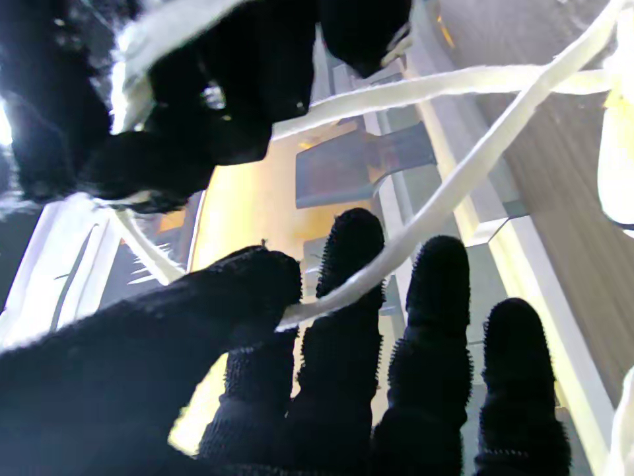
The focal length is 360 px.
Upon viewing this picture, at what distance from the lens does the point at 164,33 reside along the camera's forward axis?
0.078 meters

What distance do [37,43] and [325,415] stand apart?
0.348 ft

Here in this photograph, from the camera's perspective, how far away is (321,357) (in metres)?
0.095

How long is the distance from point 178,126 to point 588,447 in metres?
0.422

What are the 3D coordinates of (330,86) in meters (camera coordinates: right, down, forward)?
(0.030, -0.325, 0.797)

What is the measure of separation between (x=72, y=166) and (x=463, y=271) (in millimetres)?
110

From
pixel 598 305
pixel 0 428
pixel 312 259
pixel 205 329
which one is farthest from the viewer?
pixel 312 259

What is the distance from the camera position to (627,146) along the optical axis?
0.423 feet

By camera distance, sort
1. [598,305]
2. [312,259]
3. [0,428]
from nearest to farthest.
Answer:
[0,428]
[598,305]
[312,259]

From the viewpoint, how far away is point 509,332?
4.26 inches

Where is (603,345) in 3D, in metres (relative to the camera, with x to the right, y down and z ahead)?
(0.249, 0.093, 0.301)

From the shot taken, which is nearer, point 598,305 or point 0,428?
point 0,428

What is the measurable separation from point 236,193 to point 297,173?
132mm

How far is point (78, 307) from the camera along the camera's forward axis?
0.710m

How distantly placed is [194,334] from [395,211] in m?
0.513

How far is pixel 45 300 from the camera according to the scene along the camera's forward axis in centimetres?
76.7

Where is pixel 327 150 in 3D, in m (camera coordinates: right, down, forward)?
(0.020, -0.165, 0.695)

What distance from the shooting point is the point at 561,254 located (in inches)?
13.93

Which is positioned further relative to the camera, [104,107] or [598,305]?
[598,305]

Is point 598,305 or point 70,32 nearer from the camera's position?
point 70,32

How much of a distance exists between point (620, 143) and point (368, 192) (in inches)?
18.72

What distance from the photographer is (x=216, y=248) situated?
2.205 ft

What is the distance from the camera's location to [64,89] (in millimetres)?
82
